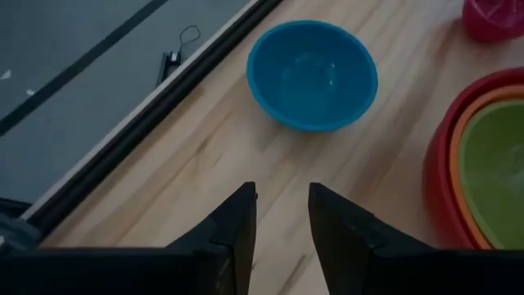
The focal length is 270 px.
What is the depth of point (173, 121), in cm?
35.2
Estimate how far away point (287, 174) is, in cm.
33.2
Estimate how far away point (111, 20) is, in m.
1.520
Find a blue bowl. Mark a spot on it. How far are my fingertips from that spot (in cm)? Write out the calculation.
Where the fingertips would meet: at (288, 196), depth: about 11.0 cm
Blue bowl: at (312, 74), depth: about 37.0 cm
Ahead = object depth - fingertip depth = 37.0 - 11.0 = 26.0 cm
Right of the fingertips: about 5.7 cm
Down from the fingertips: about -12.6 cm
Distance = sqrt(ahead^2 + right^2 + down^2) = sqrt(26.0^2 + 5.7^2 + (-12.6)^2) = 29.4 cm
